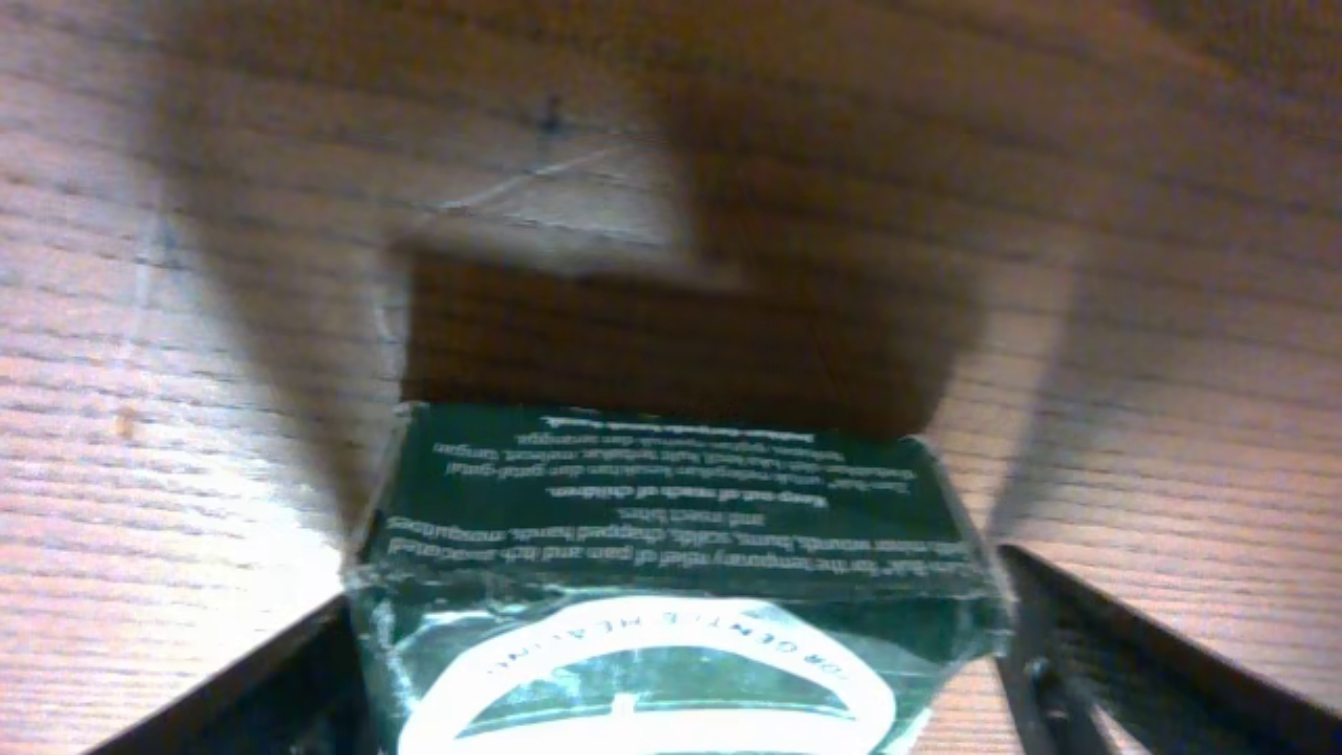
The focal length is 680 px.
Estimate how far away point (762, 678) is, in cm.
6.9
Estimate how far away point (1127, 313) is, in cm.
7.9
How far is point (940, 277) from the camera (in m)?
0.074
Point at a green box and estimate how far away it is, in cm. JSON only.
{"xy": [672, 567], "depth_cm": 6.2}
